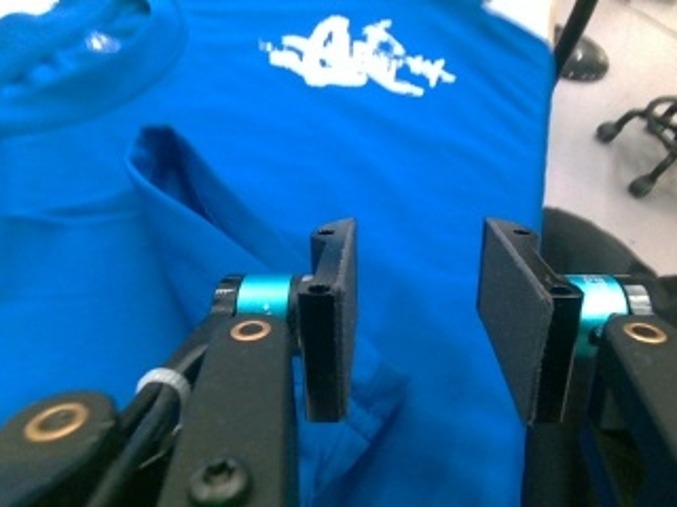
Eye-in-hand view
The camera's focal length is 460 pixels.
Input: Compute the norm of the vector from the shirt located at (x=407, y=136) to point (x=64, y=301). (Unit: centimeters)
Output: 14.4 cm
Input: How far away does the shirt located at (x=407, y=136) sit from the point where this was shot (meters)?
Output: 0.204 m
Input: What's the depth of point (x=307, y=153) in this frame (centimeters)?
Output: 18.8 cm
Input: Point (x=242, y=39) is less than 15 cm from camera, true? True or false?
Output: False
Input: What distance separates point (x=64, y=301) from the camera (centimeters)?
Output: 13.7 cm
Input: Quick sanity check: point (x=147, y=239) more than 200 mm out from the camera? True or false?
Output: False
